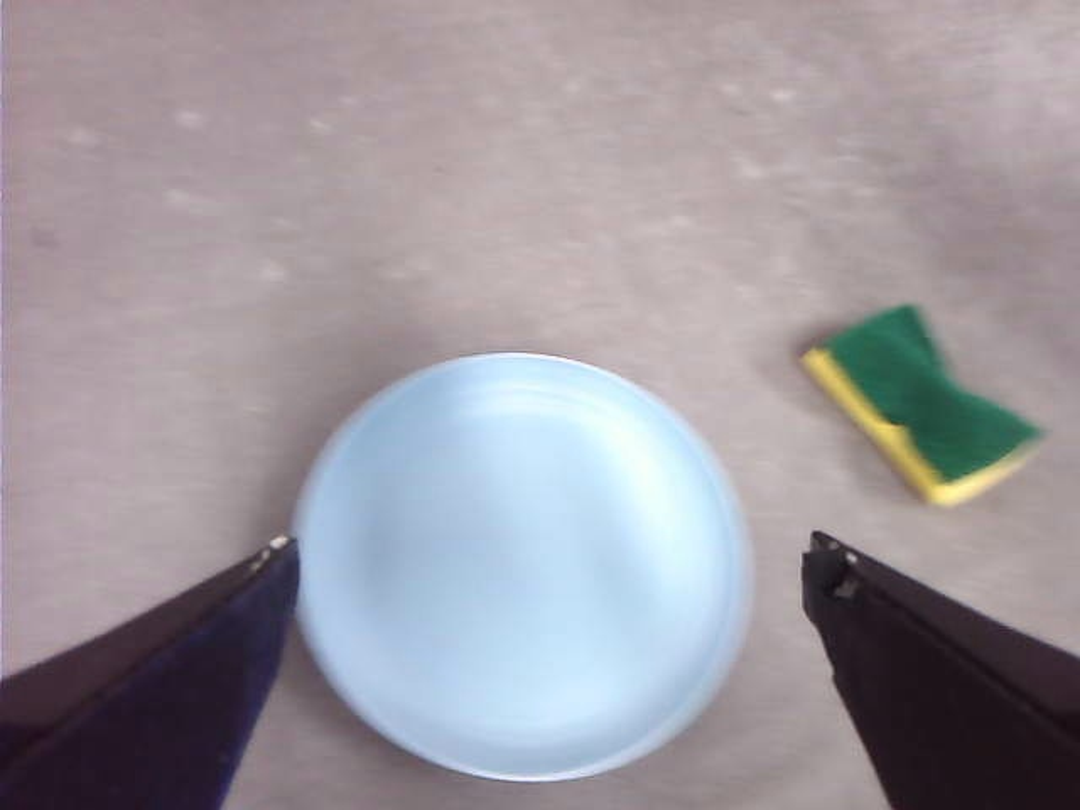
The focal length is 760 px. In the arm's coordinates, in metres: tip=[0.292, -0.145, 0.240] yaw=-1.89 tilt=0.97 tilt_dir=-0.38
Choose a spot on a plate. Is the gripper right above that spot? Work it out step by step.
Plate: at (527, 556)
Where the gripper would land: (509, 772)
Gap right in the image ≈ 0.006 m
Gap up in the image ≈ 0.097 m
Image right, in the arm's axes = (cos(yaw), sin(yaw)) = (cos(-1.89), sin(-1.89)) = (-0.314, -0.949)
Image up, in the arm's axes = (-sin(yaw), cos(yaw)) = (0.949, -0.314)
Move = gap right × image right + gap up × image up = 0.006 × (-0.314, -0.949) + 0.097 × (0.949, -0.314) = (0.090, -0.036) m
Goal = tip + move = (0.292, -0.145) + (0.090, -0.036) = (0.382, -0.181) m
Distance to move = √(0.090² + (-0.036)²) = 0.097 m
Lined up (within 0.02 m)? 0.097 ≥ 0.02, so no
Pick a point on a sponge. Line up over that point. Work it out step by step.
Sponge: at (954, 442)
Where the gripper would land: (509, 772)
Gap right in the image ≈ 0.220 m
Gap up in the image ≈ 0.155 m
Image right, in the arm's axes = (cos(yaw), sin(yaw)) = (cos(-1.89), sin(-1.89)) = (-0.314, -0.949)
Image up, in the arm's axes = (-sin(yaw), cos(yaw)) = (0.949, -0.314)
Move = gap right × image right + gap up × image up = 0.220 × (-0.314, -0.949) + 0.155 × (0.949, -0.314) = (0.078, -0.257) m
Goal = tip + move = (0.292, -0.145) + (0.078, -0.257) = (0.370, -0.402) m
Distance to move = √(0.078² + (-0.257)²) = 0.269 m
Lined up before the move (within 0.02 m)? 0.269 ≥ 0.02, so no
